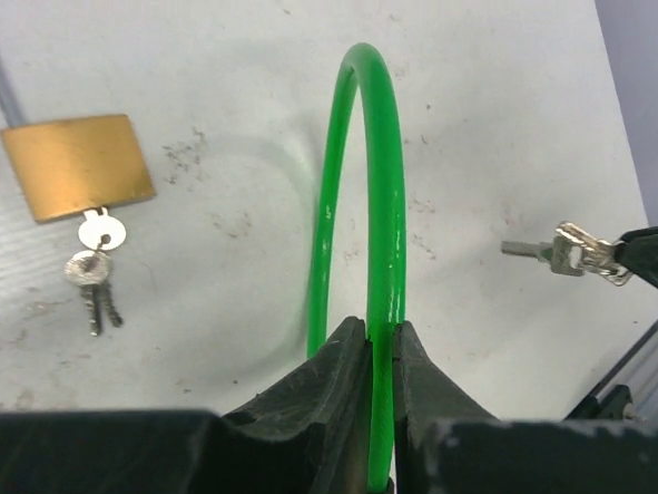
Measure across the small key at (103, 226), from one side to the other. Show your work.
Real size: about 2.0 cm
Edges: (97, 249), (108, 213)
Apparent size = sqrt((108 - 97)^2 + (249 - 213)^2) = 38 px
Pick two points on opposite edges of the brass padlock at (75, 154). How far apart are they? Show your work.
Real size: about 4.5 cm
Edges: (68, 120), (88, 209)
Apparent size = sqrt((88 - 68)^2 + (209 - 120)^2) = 91 px
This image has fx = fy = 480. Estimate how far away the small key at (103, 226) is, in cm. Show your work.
Distance from the camera = focal length * real size / apparent size = 480 * 2.0 / 38 = 25.3 cm
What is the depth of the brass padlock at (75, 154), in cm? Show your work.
Distance from the camera = focal length * real size / apparent size = 480 * 4.5 / 91 = 23.7 cm
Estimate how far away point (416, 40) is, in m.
0.40
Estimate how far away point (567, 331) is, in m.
0.51
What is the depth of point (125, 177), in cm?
25.3
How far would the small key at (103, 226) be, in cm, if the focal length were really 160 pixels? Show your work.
Distance from the camera = focal length * real size / apparent size = 160 * 2.0 / 38 = 8.4 cm
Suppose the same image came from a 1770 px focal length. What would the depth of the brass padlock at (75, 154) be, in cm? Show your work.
Distance from the camera = focal length * real size / apparent size = 1770 * 4.5 / 91 = 87.5 cm
